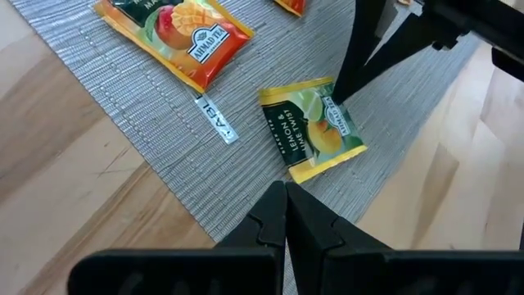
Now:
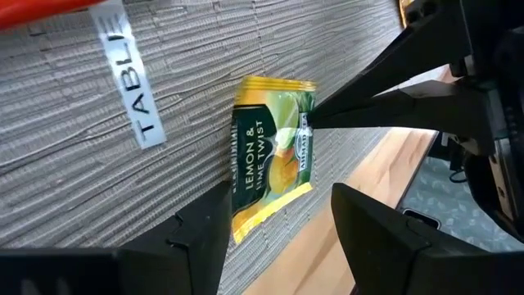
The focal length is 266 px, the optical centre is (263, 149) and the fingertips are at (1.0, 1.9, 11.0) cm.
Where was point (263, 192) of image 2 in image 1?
[311, 152]
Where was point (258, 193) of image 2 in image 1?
[306, 153]
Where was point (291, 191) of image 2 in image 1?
[346, 152]
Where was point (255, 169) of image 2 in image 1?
[295, 137]
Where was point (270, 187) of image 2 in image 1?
[318, 149]
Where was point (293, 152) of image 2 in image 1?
[327, 123]
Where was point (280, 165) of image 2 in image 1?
[318, 132]
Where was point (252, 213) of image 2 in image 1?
[307, 167]
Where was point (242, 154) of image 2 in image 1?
[280, 130]
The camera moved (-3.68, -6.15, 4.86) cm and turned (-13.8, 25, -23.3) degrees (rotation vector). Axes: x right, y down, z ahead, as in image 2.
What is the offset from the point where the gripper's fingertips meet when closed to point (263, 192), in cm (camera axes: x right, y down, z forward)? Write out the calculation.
Match in image 1: (311, 152)
Lens distortion: small
With the camera's turn undone = (311, 152) rotated by (13.8, -25, 23.3) degrees = (204, 82)
Parallax in y = 82 - 192 = -110 px
Pixels from centre = 82 - 149 = -67 px
Depth = (focal length × move down - pixels from centre × move ahead) / parallax = (266 × (-6.15) - (-67) × 4.86) / (-110) = (-1635.9 - (-325.62)) / (-110) = -1310.28 / (-110) = 11.9 cm
Right of the camera = (x - centre x) × depth / focal length = (263 - 263) × 11.9 / 266 = 0.0 cm
Down from the camera = (y - centre y) × depth / focal length = (192 - 149) × 11.9 / 266 = 1.9 cm
From the fingertips = (right, down, depth) - fingertips = (0.0, 1.9, 11.9) - (1.0, 1.9, 11.0) = (-1.0, 0.0, 0.9) cm
Is that point where the fingertips would close? maybe
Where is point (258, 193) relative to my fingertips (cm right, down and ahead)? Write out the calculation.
Match in image 1: (306, 153)
Lens distortion: small
With the camera's turn undone = (306, 153) rotated by (13.8, -25, 23.3) degrees = (198, 81)
Parallax in y = 81 - 193 = -112 px
Pixels from centre = 81 - 149 = -68 px
Depth = (focal length × move down - pixels from centre × move ahead) / parallax = (266 × (-6.15) - (-68) × 4.86) / (-112) = (-1635.9 - (-330.48)) / (-112) = -1305.42 / (-112) = 11.7 cm
Right of the camera = (x - centre x) × depth / focal length = (258 - 263) × 11.7 / 266 = -0.2 cm
Down from the camera = (y - centre y) × depth / focal length = (193 - 149) × 11.7 / 266 = 1.9 cm
From the fingertips = (right, down, depth) - fingertips = (-0.2, 1.9, 11.7) - (1.0, 1.9, 11.0) = (-1.2, 0.0, 0.7) cm
Is that point where the fingertips would close? maybe
